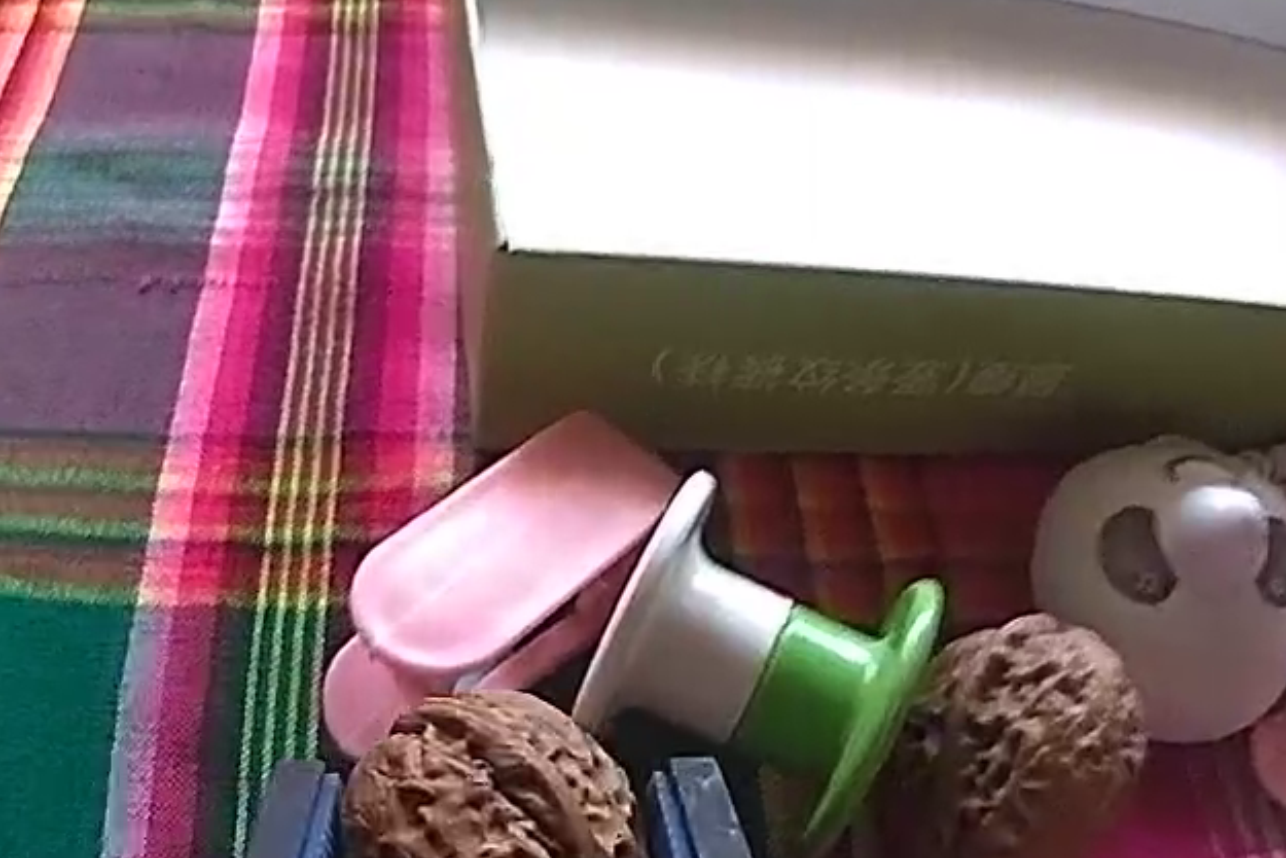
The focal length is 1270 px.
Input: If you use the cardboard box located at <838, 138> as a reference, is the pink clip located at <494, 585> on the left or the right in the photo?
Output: Left
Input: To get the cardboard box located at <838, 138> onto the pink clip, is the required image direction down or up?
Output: Down
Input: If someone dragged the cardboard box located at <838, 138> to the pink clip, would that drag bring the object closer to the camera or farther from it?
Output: Closer
